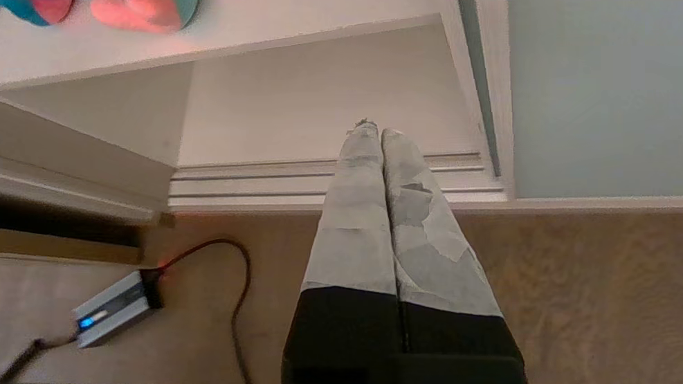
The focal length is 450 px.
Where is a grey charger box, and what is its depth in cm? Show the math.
Pixel: (115, 309)
Edge pixels: (78, 331), (157, 283)
Size in the image = sqrt((157 - 78)^2 + (331 - 283)^2) = 92 px
True size ≈ 23.5 cm
Depth = focal length * true size / size in the image = 450 * 23.5 / 92 = 114.9 cm
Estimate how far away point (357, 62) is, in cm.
100.8
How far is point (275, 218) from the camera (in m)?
1.062
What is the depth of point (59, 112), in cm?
81.0
